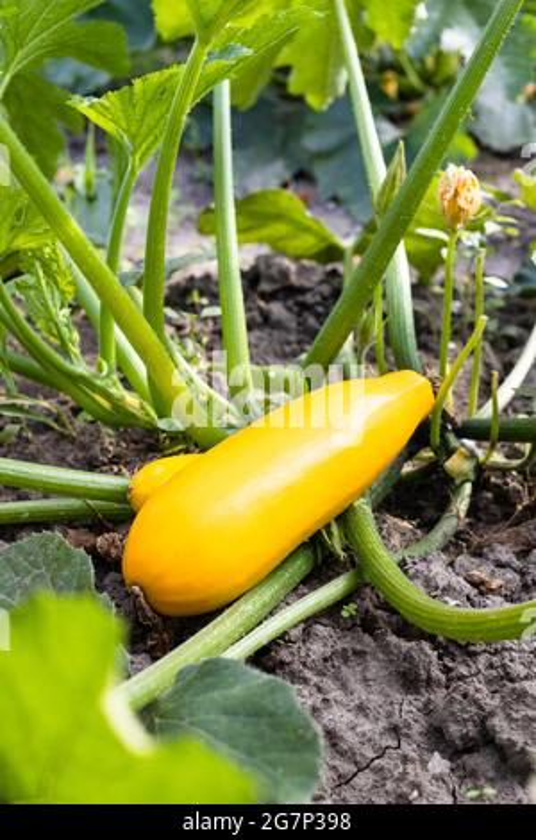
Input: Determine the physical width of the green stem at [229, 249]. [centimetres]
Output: 1.2 cm
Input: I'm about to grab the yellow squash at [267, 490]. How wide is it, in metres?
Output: Somewhere near 0.072 m.
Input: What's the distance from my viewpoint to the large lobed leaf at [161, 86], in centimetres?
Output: It's about 106.7 cm away.
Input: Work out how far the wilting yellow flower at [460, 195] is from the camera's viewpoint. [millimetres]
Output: The camera is 1134 mm from the wilting yellow flower at [460, 195].
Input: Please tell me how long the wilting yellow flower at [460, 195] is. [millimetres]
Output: Probably 37 mm.
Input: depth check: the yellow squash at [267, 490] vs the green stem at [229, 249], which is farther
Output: Farther: the green stem
